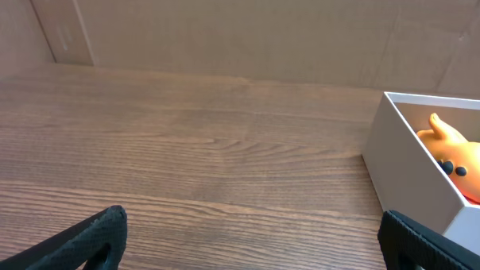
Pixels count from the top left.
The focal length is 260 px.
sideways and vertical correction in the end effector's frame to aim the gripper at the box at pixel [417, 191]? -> Right 5.8 inches; down 3.2 inches
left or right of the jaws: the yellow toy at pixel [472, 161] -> Right
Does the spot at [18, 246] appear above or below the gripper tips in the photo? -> Below
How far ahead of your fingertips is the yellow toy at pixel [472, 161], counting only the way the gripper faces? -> 4.9 inches
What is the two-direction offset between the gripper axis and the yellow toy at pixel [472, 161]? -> Right 7.8 inches; down 2.3 inches
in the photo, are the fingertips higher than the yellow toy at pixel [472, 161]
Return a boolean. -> False
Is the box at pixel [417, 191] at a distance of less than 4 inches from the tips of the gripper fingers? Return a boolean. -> False
